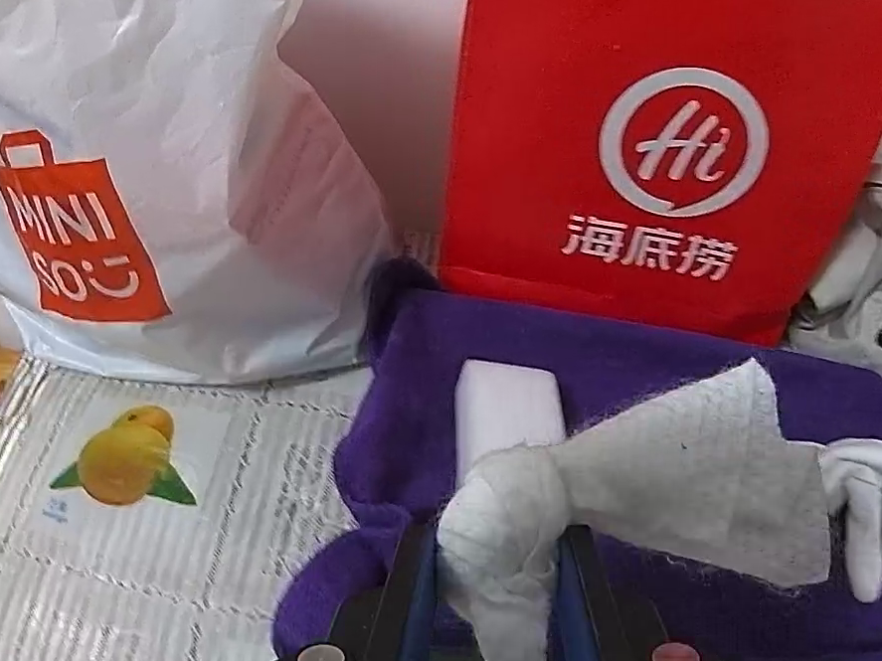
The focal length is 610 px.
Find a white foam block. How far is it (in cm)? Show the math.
Location: (501, 404)
Endpoints: (456, 421), (564, 421)
Apparent span = 564 - 456 = 108 px
True span ≈ 5.4 cm
Depth = focal length × true span / apparent span = 610 × 5.4 / 108 = 30.5 cm
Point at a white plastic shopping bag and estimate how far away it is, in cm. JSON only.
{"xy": [175, 211], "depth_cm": 20.3}
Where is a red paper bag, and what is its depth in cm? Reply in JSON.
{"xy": [678, 94], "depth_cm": 25.0}
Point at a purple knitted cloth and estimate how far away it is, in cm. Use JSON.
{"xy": [799, 642], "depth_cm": 27.1}
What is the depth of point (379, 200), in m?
0.318
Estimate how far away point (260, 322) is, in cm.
28.1
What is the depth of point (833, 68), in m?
0.231
